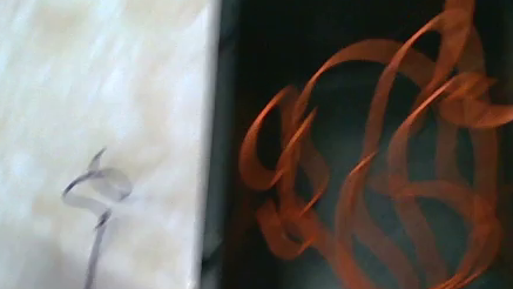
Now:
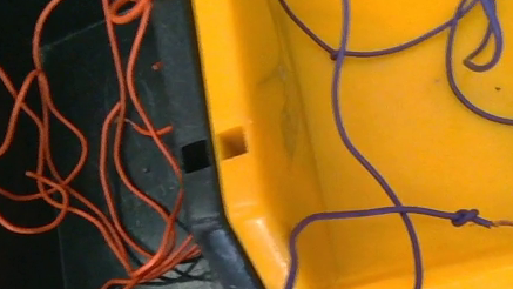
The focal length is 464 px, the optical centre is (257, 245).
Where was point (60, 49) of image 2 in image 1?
[311, 94]
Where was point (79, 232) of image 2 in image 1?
[306, 255]
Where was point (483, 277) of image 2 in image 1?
out of view
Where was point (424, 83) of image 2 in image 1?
out of view
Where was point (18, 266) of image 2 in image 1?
[266, 277]
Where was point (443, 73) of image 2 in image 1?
out of view
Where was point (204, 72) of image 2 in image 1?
out of view
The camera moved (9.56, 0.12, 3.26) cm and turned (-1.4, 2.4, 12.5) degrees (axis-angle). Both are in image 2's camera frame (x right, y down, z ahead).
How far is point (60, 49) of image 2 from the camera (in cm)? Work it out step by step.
In image 1: (311, 94)
Lens distortion: small
Without the rotation = (311, 94) rotated by (1.4, -2.4, -12.5) degrees = (257, 76)
Disparity in x = 257 − 60 = 197 px
Pixels from centre = 257 − 257 = 0 px
Depth = (focal length × move right − pixels from centre × move ahead) / disparity = (464 × 9.56 − 0 × 3.26) / 197 = (4435.84 − 0) / 197 = 4435.84 / 197 = 22.5 cm
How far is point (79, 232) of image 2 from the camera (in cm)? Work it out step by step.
In image 1: (306, 255)
Lens distortion: small
Without the rotation = (306, 255) rotated by (1.4, -2.4, -12.5) degrees = (286, 235)
Disparity in x = 286 − 79 = 207 px
Pixels from centre = 286 − 257 = 29 px
Depth = (focal length × move right − pixels from centre × move ahead) / disparity = (464 × 9.56 − 29 × 3.26) / 207 = (4435.84 − 94.54) / 207 = 4341.3 / 207 = 21.0 cm
